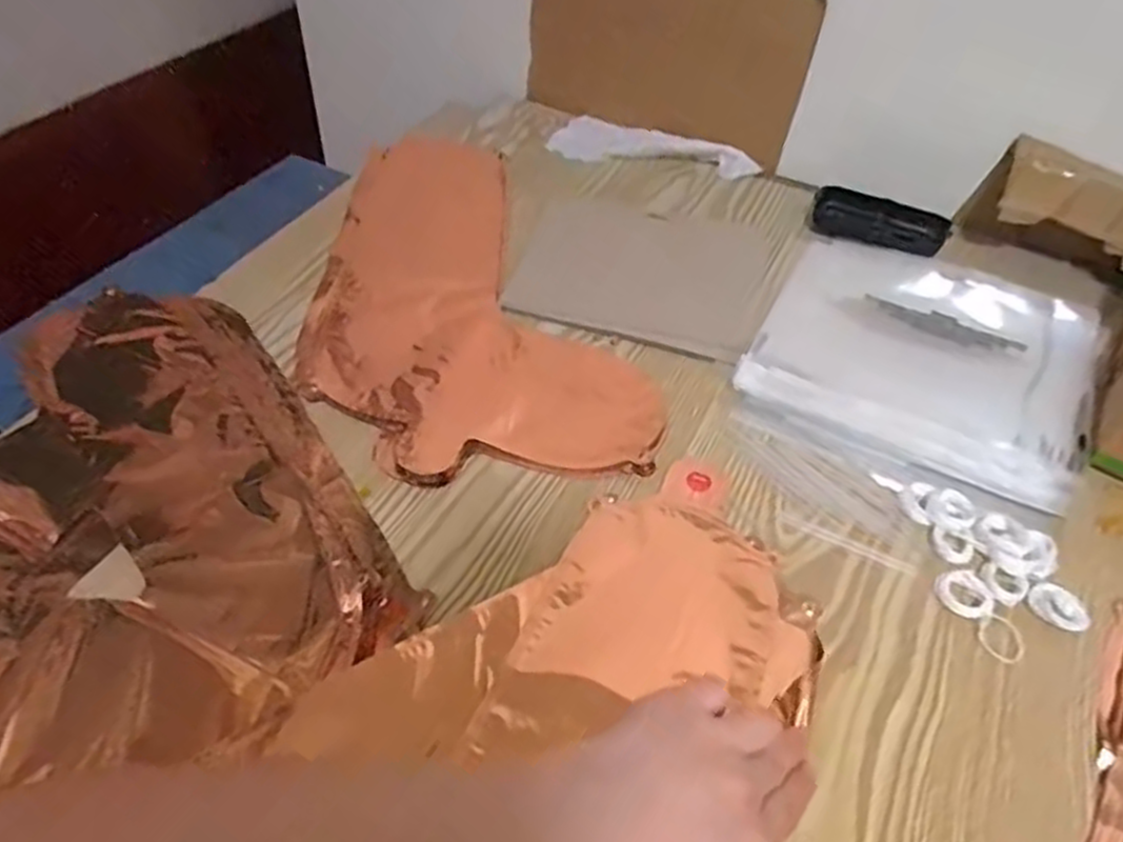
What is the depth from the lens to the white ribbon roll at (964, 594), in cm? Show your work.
Edges: (935, 594), (993, 595)
Physical span parallel to the image plane: about 3.3 cm
Span in pixels = sqrt((993 - 935)^2 + (595 - 594)^2) = 58 px
Focal length: about 760 px
Depth = focal length * physical span / span in pixels = 760 * 3.3 / 58 = 43.2 cm
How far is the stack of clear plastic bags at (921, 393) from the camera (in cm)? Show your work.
Edges: (768, 308), (1088, 426)
Physical span parallel to the image plane: about 24.9 cm
Span in pixels = sqrt((1088 - 768)^2 + (426 - 308)^2) = 341 px
Depth = focal length * physical span / span in pixels = 760 * 24.9 / 341 = 55.5 cm
